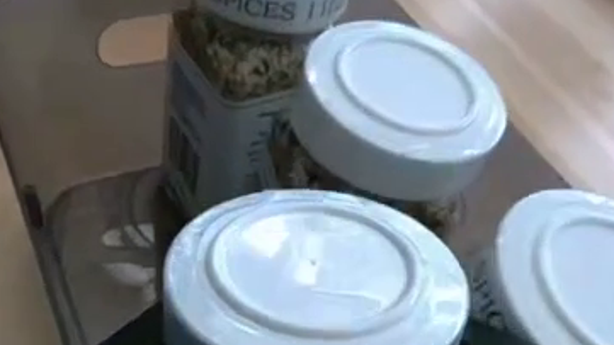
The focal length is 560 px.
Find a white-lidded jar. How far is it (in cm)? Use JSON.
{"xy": [315, 299], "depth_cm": 7.7}
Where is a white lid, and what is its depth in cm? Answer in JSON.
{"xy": [398, 113], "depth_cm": 11.2}
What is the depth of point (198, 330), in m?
0.07
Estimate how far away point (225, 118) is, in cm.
16.3
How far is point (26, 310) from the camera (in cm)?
19.3
